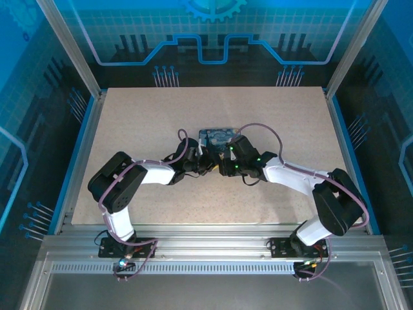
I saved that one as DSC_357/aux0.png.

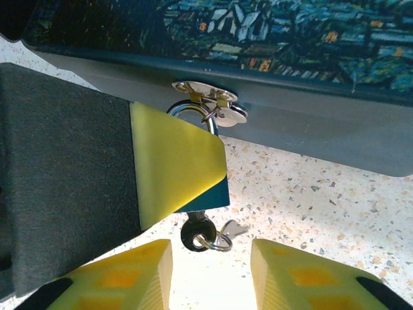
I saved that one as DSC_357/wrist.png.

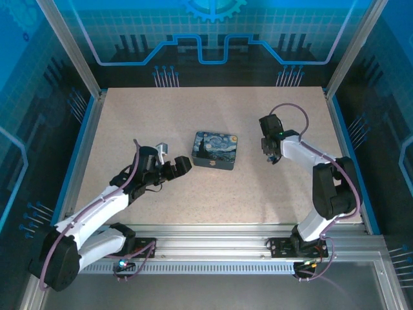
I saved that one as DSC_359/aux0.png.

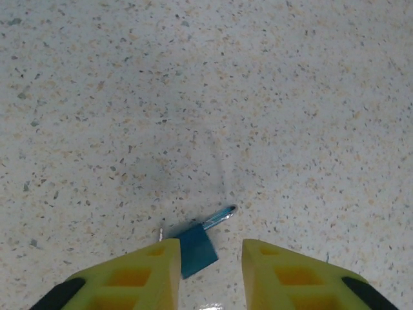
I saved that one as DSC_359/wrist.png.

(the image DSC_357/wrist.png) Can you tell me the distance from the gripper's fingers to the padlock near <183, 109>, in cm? 5.4
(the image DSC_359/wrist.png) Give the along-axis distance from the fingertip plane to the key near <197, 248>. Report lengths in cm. 4.4
